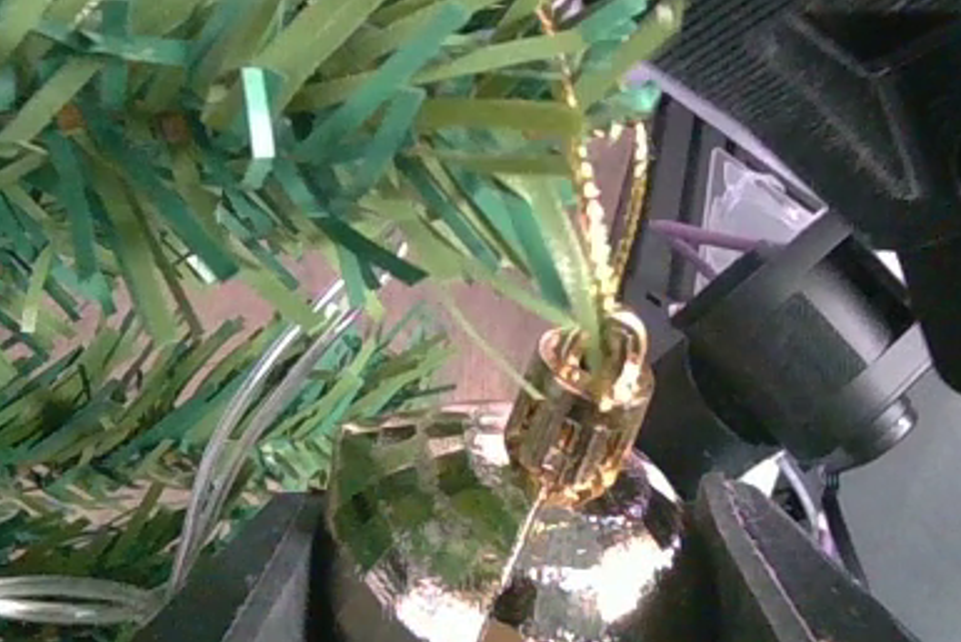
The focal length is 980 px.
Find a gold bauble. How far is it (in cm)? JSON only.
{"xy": [520, 630], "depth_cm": 7.5}
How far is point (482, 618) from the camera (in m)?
0.075
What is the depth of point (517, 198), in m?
0.079
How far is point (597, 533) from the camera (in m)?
0.081
